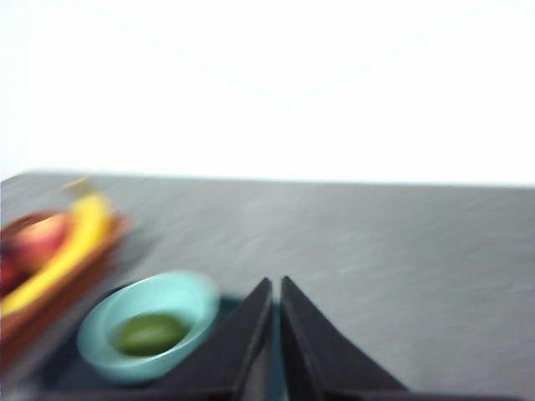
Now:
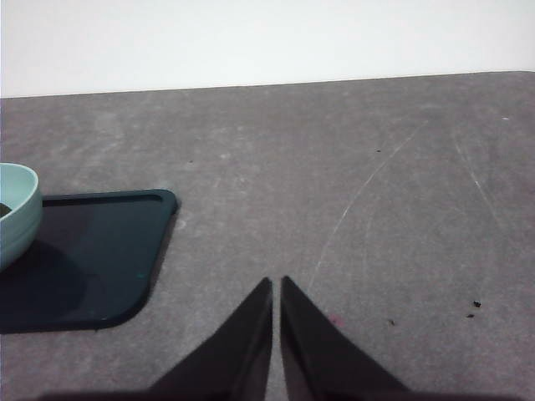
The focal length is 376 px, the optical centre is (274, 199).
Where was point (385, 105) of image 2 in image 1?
[519, 224]
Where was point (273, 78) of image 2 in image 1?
[401, 177]
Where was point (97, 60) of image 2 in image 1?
[249, 153]
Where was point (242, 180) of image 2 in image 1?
[369, 301]
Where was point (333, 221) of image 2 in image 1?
[457, 371]
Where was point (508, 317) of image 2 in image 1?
out of view
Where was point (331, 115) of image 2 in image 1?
[459, 231]
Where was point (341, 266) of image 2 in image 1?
out of view
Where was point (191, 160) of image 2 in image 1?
[324, 269]
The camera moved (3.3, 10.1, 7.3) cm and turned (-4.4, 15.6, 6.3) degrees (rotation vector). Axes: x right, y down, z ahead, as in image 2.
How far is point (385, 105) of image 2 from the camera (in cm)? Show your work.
Same point in image 1: (519, 224)
Lens distortion: small
With the camera's turn undone = (519, 224) rotated by (4.4, -15.6, -6.3) degrees = (392, 175)
Parallax in y = 175 - 105 = 70 px
Pixels from centre = 175 - 199 = -24 px
Depth = (focal length × move down - pixels from centre × move ahead) / parallax = (376 × 10.1 - (-24) × 7.3) / 70 = (3797.6 - (-175.2)) / 70 = 3972.8 / 70 = 56.8 cm
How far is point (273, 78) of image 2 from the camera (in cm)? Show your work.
Same point in image 1: (401, 177)
Lens distortion: small
With the camera's turn undone = (401, 177) rotated by (4.4, -15.6, -6.3) degrees = (290, 142)
Parallax in y = 142 - 78 = 64 px
Pixels from centre = 142 - 199 = -57 px
Depth = (focal length × move down - pixels from centre × move ahead) / parallax = (376 × 10.1 - (-57) × 7.3) / 64 = (3797.6 - (-416.1)) / 64 = 4213.7 / 64 = 65.8 cm
